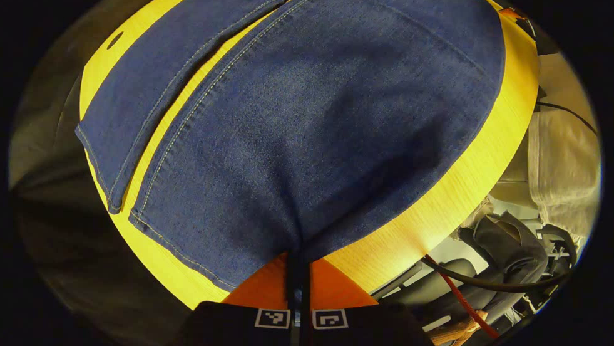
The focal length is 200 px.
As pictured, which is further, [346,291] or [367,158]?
[367,158]

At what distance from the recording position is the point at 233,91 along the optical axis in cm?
11.2

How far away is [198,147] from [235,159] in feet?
0.10

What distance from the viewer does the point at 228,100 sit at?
0.11m

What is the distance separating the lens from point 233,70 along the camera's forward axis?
0.11 metres

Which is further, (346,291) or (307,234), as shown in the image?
(307,234)

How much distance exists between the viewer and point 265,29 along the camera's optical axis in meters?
0.10

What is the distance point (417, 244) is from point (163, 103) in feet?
0.74

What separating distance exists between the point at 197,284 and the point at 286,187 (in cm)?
14.2

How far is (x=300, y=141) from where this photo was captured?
0.376 ft

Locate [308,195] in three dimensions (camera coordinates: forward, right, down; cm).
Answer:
(12.0, 0.1, 1.6)

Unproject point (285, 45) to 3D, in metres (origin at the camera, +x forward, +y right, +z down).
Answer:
(0.104, -0.013, -0.093)

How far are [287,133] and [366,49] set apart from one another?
82 millimetres

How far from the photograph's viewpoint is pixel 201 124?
11.7 centimetres

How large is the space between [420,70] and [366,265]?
153mm

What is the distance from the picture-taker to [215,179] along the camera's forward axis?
122mm

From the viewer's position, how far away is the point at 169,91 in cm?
11.9

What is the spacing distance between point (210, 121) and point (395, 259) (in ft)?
0.54

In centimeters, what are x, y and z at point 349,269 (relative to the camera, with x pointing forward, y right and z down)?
(12.1, 3.0, 7.5)

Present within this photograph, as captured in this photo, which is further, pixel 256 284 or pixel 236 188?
pixel 236 188

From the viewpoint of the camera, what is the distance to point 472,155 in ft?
0.34
